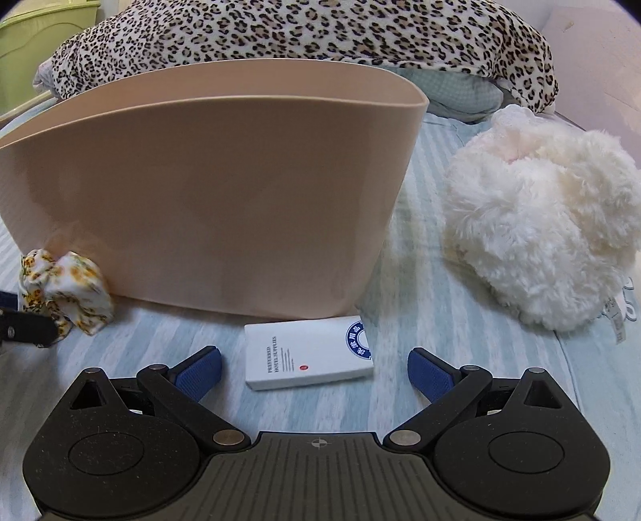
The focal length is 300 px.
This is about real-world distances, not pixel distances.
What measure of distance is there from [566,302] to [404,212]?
0.491 feet

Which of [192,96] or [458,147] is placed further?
[458,147]

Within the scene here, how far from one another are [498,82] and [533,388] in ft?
2.415

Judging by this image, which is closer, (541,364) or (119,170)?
(119,170)

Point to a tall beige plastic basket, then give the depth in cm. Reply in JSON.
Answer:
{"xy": [208, 192], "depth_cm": 9.3}

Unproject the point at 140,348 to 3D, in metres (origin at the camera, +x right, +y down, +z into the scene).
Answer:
(-0.098, 0.037, 0.139)

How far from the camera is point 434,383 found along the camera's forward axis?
0.104 meters

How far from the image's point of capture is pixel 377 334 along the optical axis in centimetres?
16.0

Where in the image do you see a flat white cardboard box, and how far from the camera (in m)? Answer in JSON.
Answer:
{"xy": [309, 357], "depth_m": 0.134}

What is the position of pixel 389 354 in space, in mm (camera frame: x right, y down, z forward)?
(36, 39, 153)

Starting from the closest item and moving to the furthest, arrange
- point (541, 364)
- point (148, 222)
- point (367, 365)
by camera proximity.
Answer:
point (148, 222)
point (367, 365)
point (541, 364)

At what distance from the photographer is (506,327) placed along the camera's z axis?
17.1 centimetres

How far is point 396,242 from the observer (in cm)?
21.4

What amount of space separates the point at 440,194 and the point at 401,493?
0.288m

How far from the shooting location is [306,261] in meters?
0.118

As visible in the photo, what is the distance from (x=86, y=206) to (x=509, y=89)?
78.2 cm

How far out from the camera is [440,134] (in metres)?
0.447

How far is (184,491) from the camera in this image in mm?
39

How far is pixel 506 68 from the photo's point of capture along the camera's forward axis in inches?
17.85
